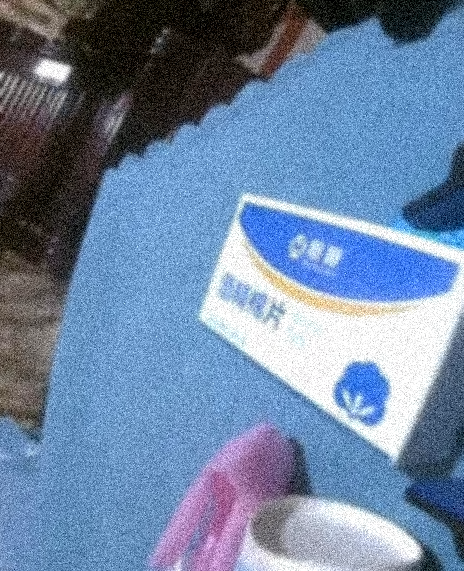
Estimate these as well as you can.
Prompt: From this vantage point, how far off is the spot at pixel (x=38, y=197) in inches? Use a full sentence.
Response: In camera coordinates, the spot at pixel (x=38, y=197) has a depth of 62.2 inches.

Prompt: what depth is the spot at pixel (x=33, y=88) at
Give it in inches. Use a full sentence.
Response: The spot at pixel (x=33, y=88) has a depth from the camera of 58.9 inches.

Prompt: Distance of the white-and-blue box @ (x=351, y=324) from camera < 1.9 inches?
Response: no

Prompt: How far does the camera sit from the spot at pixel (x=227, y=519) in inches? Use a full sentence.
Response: The spot at pixel (x=227, y=519) appears at a camera distance of 5.2 inches.

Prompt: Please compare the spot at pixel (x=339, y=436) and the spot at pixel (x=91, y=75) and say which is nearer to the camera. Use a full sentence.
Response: Between the spot at pixel (x=339, y=436) and the spot at pixel (x=91, y=75), the one that comes first in depth is the spot at pixel (x=339, y=436).

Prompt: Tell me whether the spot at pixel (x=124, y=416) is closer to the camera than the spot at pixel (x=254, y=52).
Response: yes

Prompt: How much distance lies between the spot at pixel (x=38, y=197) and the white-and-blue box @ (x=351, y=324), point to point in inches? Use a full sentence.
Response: The actual distance between the spot at pixel (x=38, y=197) and the white-and-blue box @ (x=351, y=324) is close to 66.4 inches.

